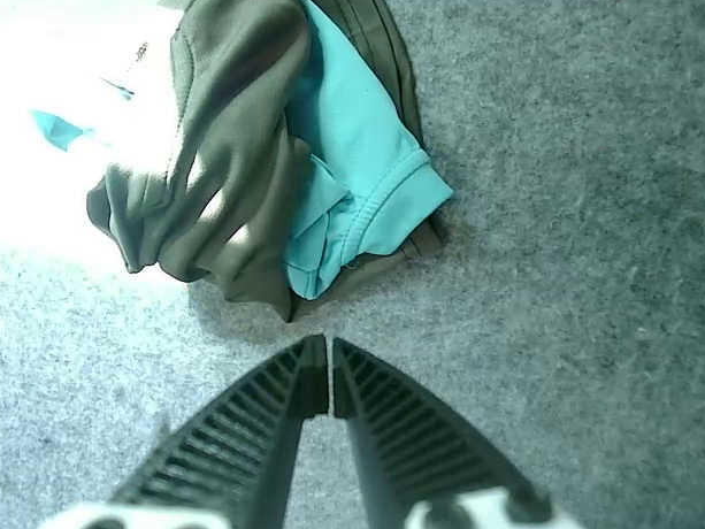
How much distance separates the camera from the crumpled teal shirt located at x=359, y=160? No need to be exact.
252 mm
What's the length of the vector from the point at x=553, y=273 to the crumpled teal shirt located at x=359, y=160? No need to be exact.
112 mm
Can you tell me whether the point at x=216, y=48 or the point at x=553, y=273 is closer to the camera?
the point at x=216, y=48
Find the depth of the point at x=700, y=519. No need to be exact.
243 mm
